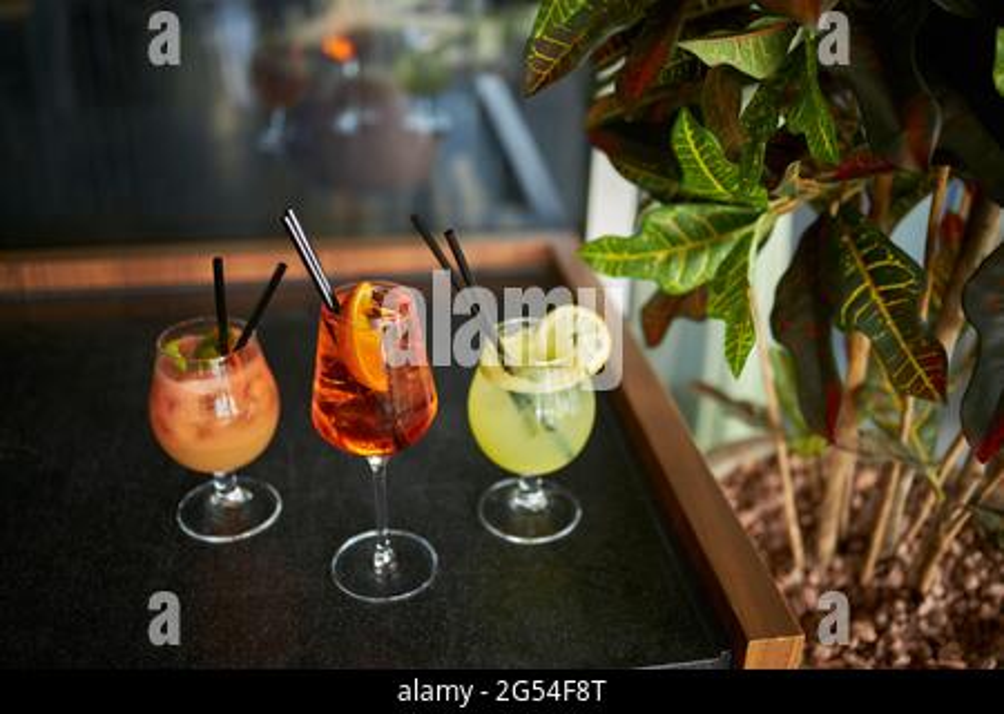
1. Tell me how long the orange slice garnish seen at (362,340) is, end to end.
6.4 cm
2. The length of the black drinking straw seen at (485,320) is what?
18.8 cm
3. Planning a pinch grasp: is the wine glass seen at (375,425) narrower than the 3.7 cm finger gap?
no
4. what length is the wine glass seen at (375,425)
20.2 cm
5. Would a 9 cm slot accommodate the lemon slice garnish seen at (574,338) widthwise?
yes
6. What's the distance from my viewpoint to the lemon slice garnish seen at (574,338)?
114.6 cm
